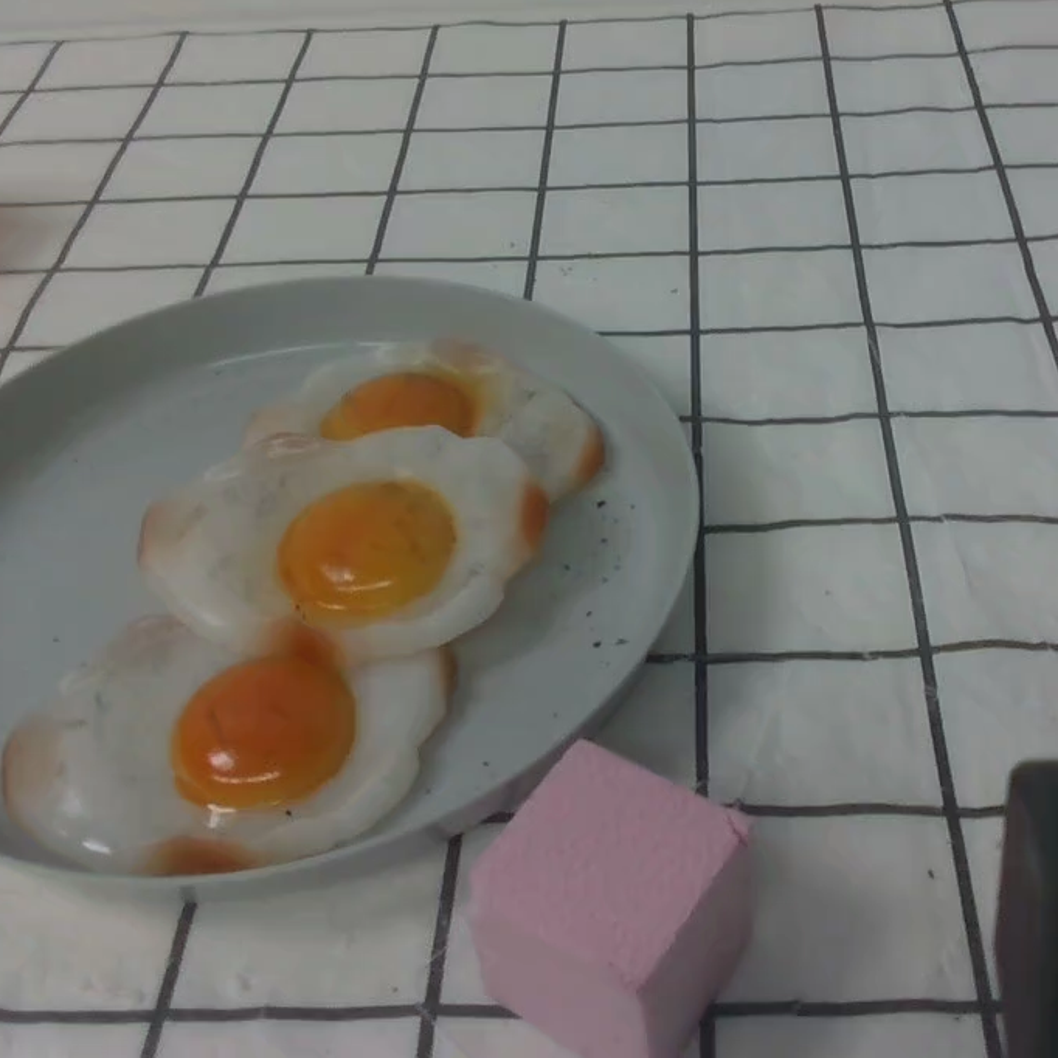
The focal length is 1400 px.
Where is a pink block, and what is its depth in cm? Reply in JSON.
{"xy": [610, 888], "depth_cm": 22.1}
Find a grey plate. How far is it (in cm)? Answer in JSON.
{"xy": [19, 515], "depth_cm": 33.6}
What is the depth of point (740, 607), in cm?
30.8
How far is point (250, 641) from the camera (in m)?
0.293
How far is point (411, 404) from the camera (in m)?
0.347
